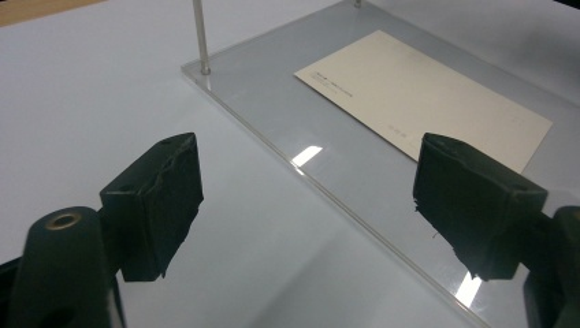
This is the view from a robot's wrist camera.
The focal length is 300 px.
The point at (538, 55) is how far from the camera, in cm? 33.2
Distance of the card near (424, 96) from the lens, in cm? 26.2
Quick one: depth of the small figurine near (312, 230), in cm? Not found.
